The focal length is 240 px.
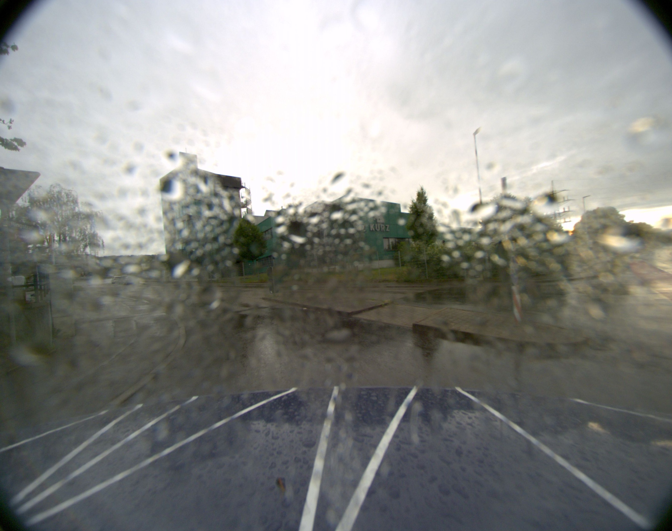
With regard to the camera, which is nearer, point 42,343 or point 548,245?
point 42,343

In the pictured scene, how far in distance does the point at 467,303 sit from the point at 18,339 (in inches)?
756

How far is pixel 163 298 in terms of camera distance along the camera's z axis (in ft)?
49.7

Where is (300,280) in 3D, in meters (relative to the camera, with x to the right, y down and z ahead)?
(-3.16, 1.08, 20.14)

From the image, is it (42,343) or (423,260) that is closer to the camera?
(42,343)

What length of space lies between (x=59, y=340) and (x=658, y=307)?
1573 centimetres

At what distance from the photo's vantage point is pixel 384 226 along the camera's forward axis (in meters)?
26.7

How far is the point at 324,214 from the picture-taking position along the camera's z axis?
29468 millimetres

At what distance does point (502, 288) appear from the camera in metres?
16.8

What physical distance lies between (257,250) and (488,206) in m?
26.1

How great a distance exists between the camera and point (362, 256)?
26.5 m

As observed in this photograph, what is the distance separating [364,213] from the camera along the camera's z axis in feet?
85.1

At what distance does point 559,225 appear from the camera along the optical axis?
31.9 meters

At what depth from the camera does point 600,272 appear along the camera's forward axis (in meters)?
18.0

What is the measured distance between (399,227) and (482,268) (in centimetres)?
1386

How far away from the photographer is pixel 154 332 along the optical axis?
5.99 metres

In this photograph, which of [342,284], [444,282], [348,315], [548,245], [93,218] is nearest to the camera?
[348,315]

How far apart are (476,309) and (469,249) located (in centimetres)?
445

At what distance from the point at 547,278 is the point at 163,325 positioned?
22.0 metres

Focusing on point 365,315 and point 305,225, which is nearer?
point 365,315

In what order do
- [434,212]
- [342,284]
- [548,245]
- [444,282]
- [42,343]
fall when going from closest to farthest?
[42,343] < [444,282] < [342,284] < [434,212] < [548,245]

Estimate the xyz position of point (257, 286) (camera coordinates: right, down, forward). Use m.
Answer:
(-6.68, 1.54, 19.63)

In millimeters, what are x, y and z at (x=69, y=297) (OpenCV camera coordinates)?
(-5873, 633, 5169)
